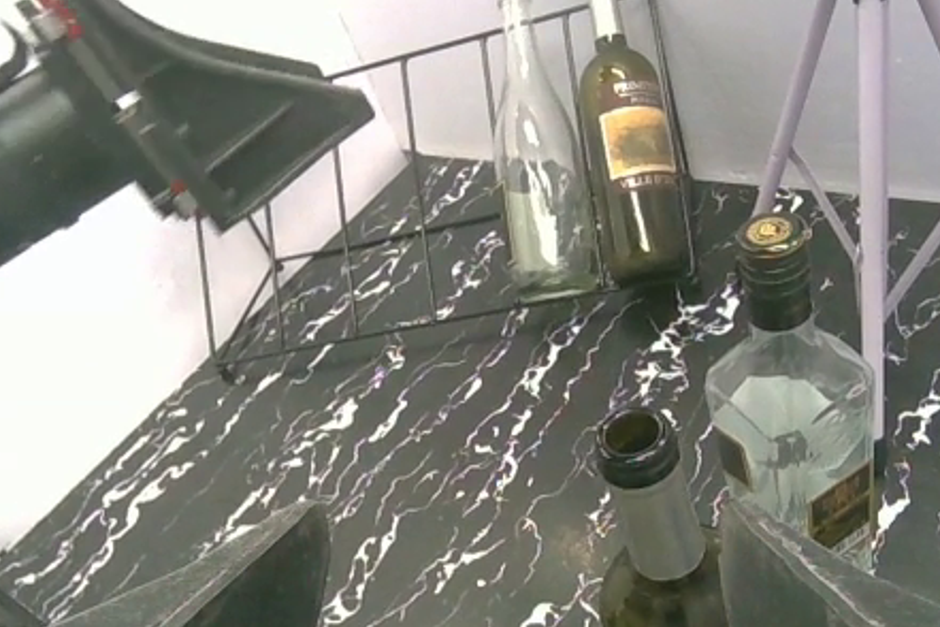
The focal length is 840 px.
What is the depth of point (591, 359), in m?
0.75
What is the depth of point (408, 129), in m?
1.11
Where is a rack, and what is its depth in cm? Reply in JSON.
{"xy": [246, 346], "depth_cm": 92.2}
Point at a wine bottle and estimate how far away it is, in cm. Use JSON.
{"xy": [629, 146], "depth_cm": 73.0}
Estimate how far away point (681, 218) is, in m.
0.74
